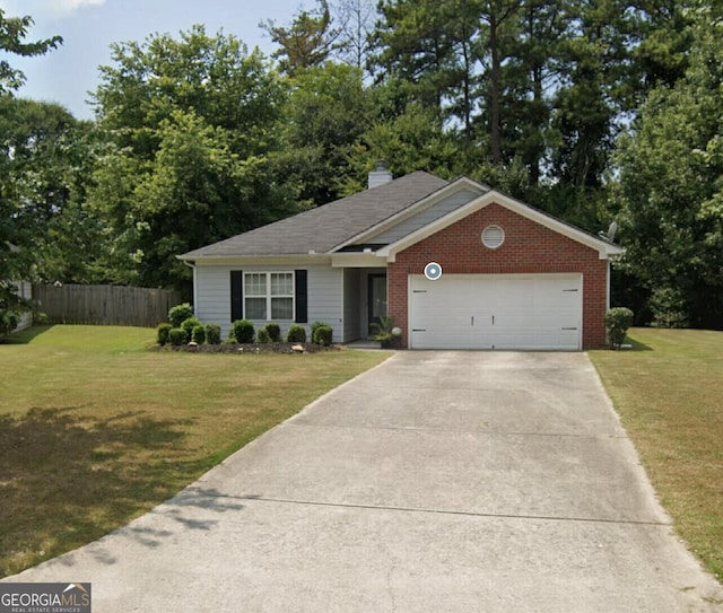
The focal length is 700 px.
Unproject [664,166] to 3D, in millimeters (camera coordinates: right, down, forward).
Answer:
(11777, -5439, 27031)

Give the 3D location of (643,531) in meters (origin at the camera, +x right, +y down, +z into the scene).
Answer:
(2.07, 1.65, 5.10)

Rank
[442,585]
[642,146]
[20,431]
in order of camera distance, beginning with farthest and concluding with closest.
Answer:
1. [642,146]
2. [20,431]
3. [442,585]

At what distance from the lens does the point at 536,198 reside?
34156 millimetres

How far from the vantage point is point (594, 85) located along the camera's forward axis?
35.1 metres

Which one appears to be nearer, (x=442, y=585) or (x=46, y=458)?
(x=442, y=585)

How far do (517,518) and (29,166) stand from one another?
6446 mm

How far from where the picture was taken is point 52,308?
2925cm

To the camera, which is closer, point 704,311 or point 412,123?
point 704,311

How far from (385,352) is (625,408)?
27.4ft

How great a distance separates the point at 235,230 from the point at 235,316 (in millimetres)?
12315

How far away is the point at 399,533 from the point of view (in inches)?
200

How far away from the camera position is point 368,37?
42.7 metres

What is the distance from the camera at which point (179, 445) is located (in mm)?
7535

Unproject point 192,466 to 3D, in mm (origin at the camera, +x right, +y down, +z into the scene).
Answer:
(-1635, 1553, 6738)

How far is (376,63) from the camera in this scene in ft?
136

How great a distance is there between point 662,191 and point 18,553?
27.3 meters

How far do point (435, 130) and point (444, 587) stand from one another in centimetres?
3370

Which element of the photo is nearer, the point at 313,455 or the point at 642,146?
the point at 313,455

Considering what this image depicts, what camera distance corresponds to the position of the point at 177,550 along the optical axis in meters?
4.74

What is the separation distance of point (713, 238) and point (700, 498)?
72.6ft

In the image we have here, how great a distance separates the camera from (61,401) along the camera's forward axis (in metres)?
10.4

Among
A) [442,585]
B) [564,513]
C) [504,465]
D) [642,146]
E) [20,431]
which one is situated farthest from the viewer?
[642,146]
